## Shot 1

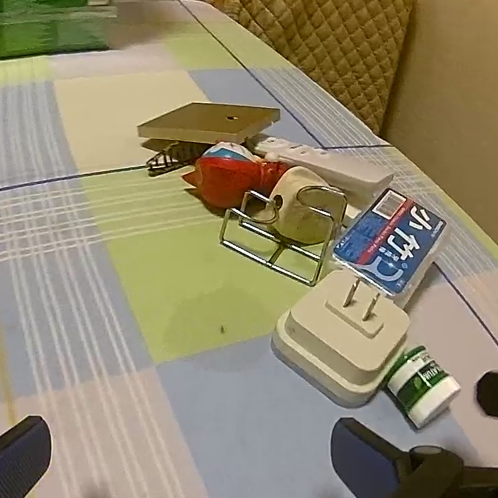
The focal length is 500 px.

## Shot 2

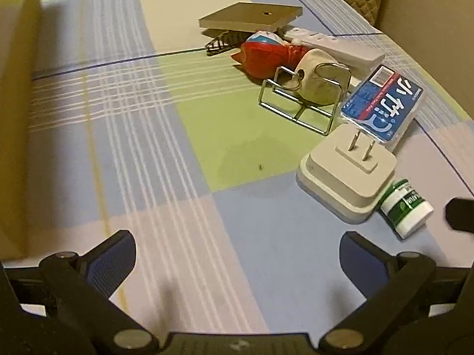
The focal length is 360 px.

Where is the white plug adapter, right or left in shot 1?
right
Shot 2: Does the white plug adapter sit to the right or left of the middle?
right
